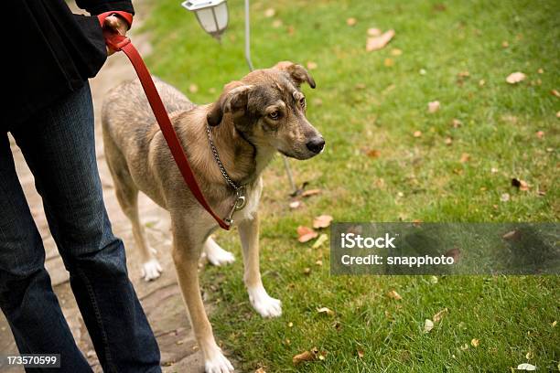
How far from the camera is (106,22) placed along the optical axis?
8.54 ft

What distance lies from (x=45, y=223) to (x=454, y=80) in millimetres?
4192

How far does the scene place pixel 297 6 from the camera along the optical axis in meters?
8.40

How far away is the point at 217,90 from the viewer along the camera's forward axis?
261 inches

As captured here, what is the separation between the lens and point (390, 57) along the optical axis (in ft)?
21.5

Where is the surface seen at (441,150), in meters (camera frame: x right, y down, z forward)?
(1.39, -0.31, 4.89)

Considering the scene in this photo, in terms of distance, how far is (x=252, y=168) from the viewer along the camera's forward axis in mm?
3160

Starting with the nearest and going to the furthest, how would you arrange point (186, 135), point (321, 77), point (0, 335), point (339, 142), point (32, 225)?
point (32, 225), point (186, 135), point (0, 335), point (339, 142), point (321, 77)

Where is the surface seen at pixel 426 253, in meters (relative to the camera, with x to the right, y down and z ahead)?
(0.99, 0.45, 3.82)

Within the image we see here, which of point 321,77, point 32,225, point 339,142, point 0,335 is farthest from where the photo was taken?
point 321,77

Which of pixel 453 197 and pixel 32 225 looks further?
pixel 453 197

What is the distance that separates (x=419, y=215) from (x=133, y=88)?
2.25m

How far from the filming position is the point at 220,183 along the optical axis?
3.12 metres

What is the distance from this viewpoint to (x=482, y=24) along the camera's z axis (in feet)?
21.6

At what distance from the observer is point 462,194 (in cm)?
424

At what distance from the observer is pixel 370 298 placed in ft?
11.6

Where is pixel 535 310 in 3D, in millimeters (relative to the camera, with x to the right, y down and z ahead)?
(1389, 673, 3082)

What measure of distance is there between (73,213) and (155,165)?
0.91m

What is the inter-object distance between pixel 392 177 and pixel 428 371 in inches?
83.3

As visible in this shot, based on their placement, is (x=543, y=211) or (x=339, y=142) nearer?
(x=543, y=211)

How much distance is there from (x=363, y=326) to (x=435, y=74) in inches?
138

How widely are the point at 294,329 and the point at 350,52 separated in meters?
4.33

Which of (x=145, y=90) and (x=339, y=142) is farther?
(x=339, y=142)
